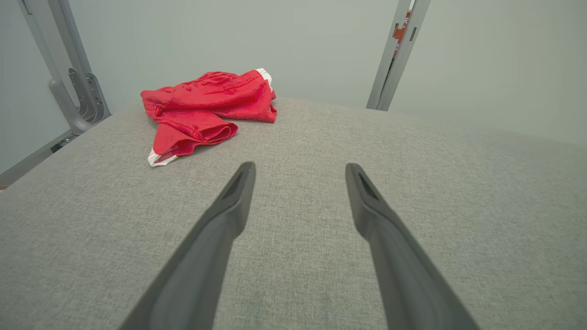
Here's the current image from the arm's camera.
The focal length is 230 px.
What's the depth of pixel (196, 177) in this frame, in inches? Somewhere near 9.2in.
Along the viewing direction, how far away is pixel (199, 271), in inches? I'd say 2.4in.
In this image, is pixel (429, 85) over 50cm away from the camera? Yep
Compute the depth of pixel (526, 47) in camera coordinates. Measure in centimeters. Looks like 59.0cm.
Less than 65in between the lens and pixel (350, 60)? Yep
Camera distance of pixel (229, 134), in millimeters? Roughly 294mm from the viewpoint.
